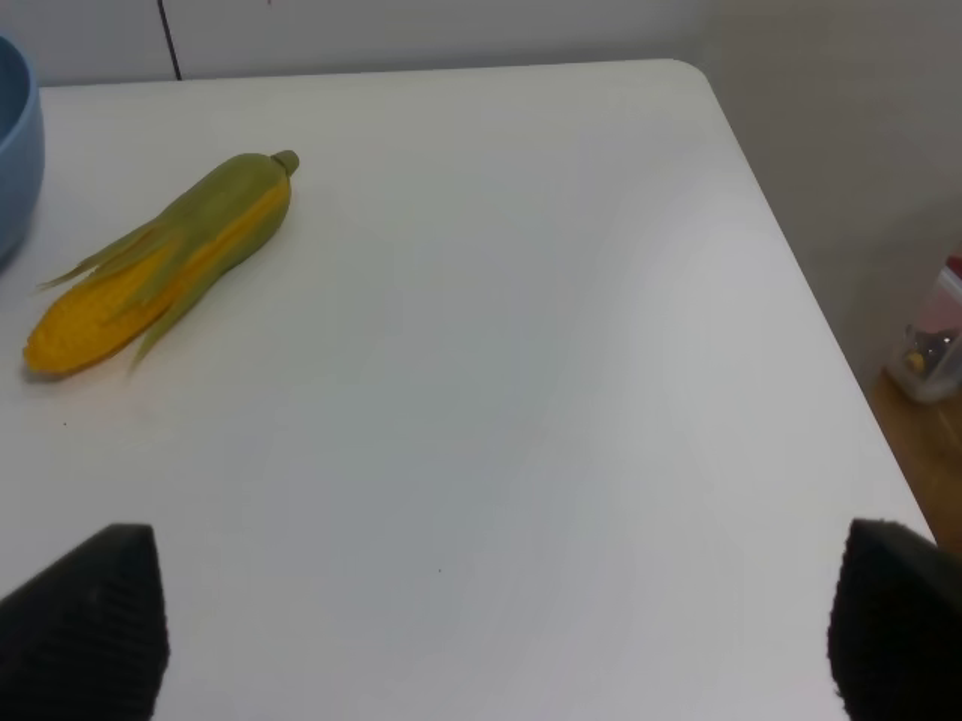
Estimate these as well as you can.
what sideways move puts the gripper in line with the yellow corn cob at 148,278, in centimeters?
17.7 cm left
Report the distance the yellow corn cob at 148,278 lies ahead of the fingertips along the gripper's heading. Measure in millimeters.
363 mm
